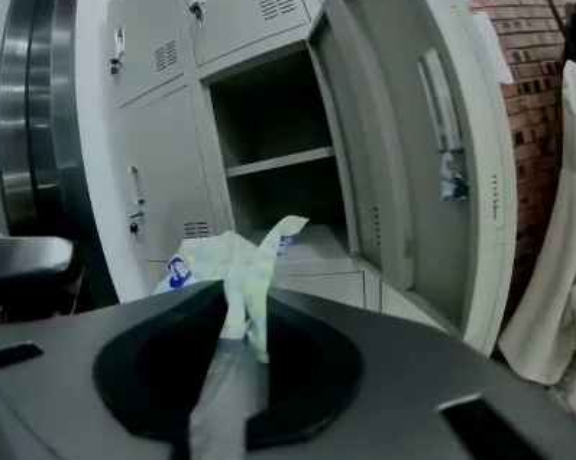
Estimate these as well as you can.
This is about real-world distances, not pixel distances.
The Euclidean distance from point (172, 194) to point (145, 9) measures 21.6 in.
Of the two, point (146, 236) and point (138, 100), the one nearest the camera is point (138, 100).
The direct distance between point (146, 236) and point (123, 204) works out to 5.0 in.
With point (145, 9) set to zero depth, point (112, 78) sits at 3.5 in.
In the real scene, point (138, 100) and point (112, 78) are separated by 6.3 in, point to point.
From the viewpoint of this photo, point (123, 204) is 20.8 in away.
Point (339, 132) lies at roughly 14.4 in from the camera.
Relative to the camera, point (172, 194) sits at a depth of 18.8 in.
